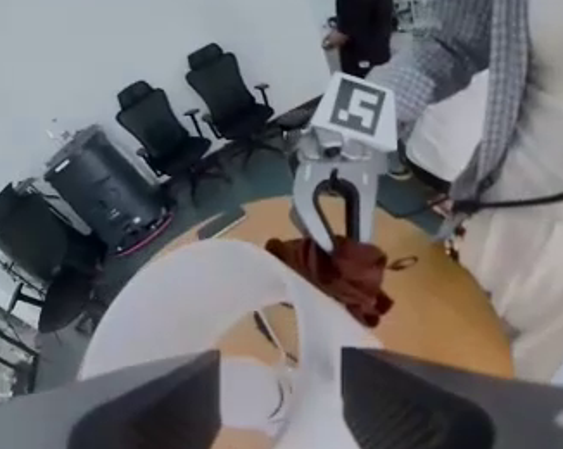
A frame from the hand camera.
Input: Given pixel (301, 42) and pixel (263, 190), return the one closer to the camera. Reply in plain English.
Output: Looking at pixel (301, 42) and pixel (263, 190), what sits nearer the lens is pixel (263, 190).
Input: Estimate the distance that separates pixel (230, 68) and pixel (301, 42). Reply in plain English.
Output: Pixel (230, 68) and pixel (301, 42) are 0.84 meters apart.
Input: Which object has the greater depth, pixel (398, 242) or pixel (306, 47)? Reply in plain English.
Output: Between pixel (398, 242) and pixel (306, 47), the more distant from the lens is pixel (306, 47).
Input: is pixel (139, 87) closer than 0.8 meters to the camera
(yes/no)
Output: No
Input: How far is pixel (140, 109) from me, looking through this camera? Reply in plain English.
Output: The picture puts pixel (140, 109) at a depth of 1.94 meters.
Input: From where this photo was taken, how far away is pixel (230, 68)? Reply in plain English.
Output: Pixel (230, 68) lies at roughly 2.05 meters from the camera.
